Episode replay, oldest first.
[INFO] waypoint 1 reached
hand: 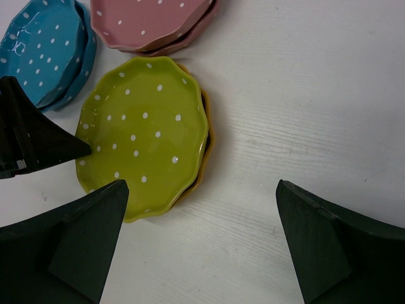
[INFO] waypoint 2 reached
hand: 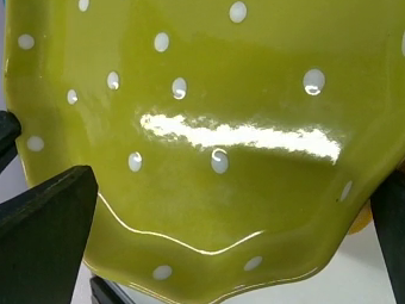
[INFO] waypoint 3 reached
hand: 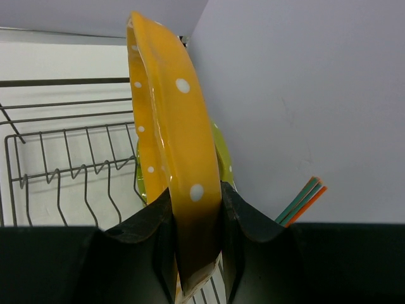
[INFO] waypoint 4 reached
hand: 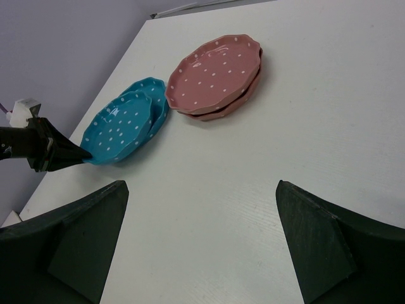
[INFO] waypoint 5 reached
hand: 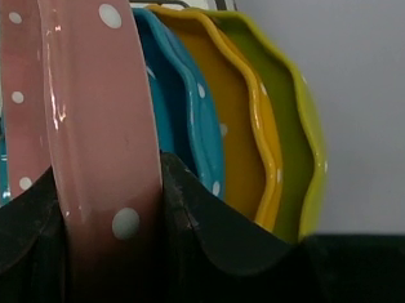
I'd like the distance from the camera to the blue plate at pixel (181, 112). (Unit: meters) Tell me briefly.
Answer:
Roughly 0.238m from the viewpoint.
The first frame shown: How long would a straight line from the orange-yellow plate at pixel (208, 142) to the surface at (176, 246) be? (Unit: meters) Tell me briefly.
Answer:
About 0.131m.
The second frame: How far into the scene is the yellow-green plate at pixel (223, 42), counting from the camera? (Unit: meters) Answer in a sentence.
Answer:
I'd say 0.167m.
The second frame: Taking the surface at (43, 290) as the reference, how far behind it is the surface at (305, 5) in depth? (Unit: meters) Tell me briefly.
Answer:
0.029m behind.
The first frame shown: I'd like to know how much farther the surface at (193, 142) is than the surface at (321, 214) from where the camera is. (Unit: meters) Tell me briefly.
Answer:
0.176m more distance.
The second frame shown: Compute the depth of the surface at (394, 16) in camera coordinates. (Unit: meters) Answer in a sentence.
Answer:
It's roughly 0.127m from the lens.
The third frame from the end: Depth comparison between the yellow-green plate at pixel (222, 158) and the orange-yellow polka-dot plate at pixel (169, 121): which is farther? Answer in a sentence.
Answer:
My answer is the yellow-green plate.
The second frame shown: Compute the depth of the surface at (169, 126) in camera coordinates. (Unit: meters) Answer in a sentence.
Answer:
It's 0.187m away.
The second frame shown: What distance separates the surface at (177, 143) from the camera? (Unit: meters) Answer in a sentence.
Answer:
The camera is 0.185m from the surface at (177, 143).
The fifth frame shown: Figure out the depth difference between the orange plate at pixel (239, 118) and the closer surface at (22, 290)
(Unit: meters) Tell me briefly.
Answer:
Estimated 0.198m.
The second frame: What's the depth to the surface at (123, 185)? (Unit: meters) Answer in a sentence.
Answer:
I'd estimate 0.205m.
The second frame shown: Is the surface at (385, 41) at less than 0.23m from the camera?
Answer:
Yes.
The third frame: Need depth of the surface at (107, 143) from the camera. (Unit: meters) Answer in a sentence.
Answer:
It's about 0.398m away.
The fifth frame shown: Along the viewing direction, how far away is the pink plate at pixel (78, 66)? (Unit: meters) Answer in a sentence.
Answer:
The camera is 0.104m from the pink plate at pixel (78, 66).
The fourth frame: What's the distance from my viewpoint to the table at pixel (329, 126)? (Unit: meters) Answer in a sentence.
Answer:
That's 0.337m.
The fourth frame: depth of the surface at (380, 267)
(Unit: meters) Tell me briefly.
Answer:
Roughly 0.060m from the viewpoint.
